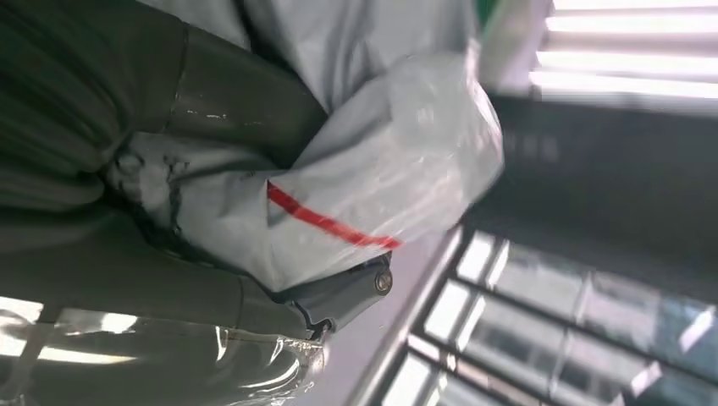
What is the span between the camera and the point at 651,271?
0.564ft

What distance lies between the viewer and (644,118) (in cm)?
20.1

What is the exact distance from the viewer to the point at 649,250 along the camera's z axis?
0.17 metres

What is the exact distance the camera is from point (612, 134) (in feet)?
0.67

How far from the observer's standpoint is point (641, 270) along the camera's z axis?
0.17m

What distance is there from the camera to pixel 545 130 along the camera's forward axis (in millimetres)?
221

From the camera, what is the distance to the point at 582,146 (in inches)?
8.23

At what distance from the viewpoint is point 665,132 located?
0.19 m
